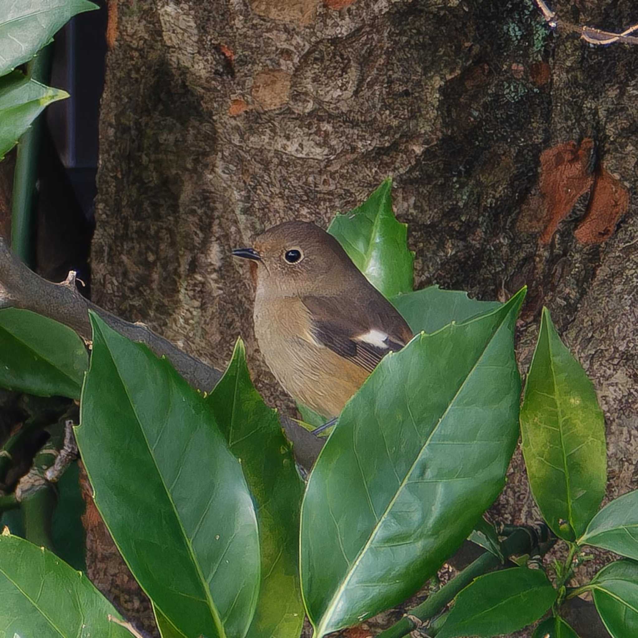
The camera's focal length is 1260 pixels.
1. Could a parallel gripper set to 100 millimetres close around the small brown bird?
yep
